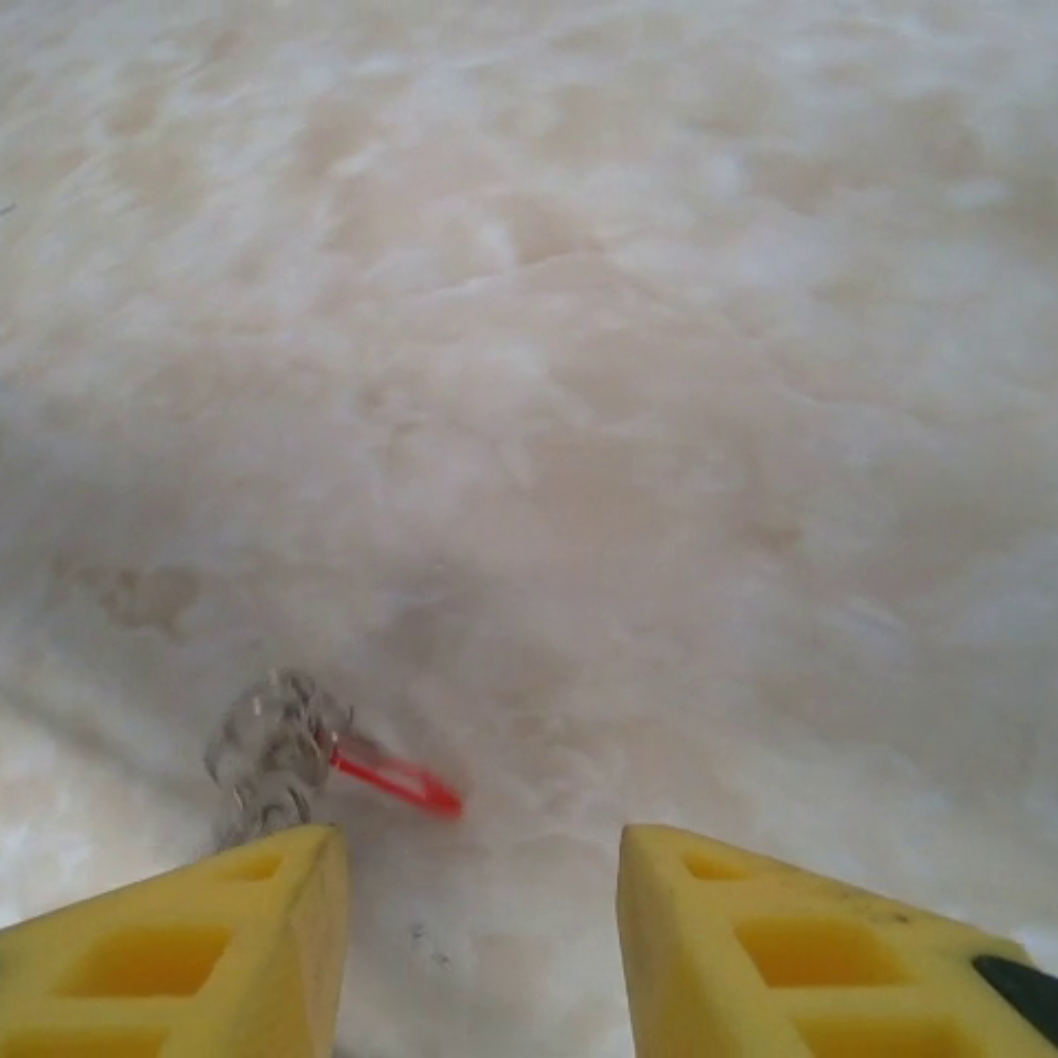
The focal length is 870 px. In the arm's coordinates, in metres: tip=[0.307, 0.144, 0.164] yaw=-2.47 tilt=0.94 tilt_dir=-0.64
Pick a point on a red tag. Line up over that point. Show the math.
Red tag: at (397, 781)
Going straight down, the gripper lands at: (678, 910)
Error right in the image ≈ -0.080 m
Error up in the image ≈ 0.038 m
Image right, in the arm's axes = (cos(yaw), sin(yaw)) = (cos(-2.47), sin(-2.47)) = (-0.783, -0.622)
Image up, in the arm's axes = (-sin(yaw), cos(yaw)) = (0.622, -0.783)
Move = error right × image right + error up × image up = -0.080 × (-0.783, -0.622) + 0.038 × (0.622, -0.783) = (0.086, 0.020) m
New position = tip + move = (0.307, 0.144) + (0.086, 0.020) = (0.393, 0.164) m
Length of the move = √(0.086² + 0.020²) = 0.088 m
Already lined up (within 0.02 m)? 0.088 ≥ 0.02, so no
